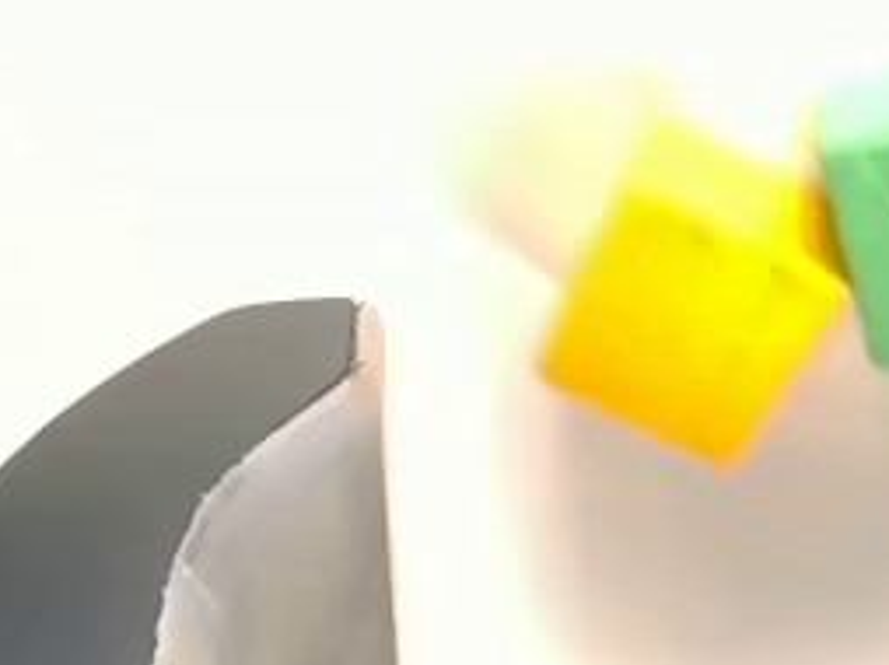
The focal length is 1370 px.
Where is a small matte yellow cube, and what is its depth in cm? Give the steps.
Position in the image: (708, 285)
Edge pixels: (640, 429), (768, 164)
Apparent span = √((768 − 640)² + (429 − 164)²) = 294 px
Actual span ≈ 5.4 cm
Depth = focal length × actual span ÷ apparent span = 1370 × 5.4 ÷ 294 = 25.2 cm
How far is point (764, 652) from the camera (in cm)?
31.2
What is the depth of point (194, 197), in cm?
29.1
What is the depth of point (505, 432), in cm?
30.0
